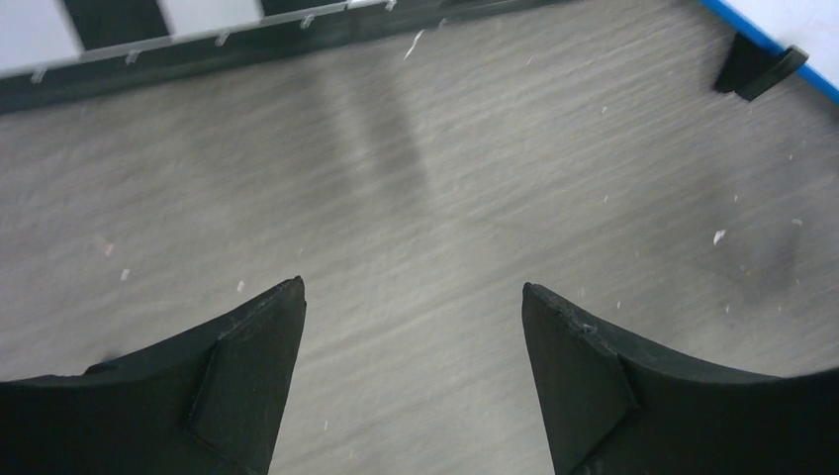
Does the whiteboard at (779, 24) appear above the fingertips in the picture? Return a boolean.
True.
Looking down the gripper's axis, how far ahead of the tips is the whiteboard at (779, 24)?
Estimated 14.0 centimetres.
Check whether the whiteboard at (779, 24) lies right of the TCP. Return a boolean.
True
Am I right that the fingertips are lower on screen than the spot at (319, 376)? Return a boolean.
False.
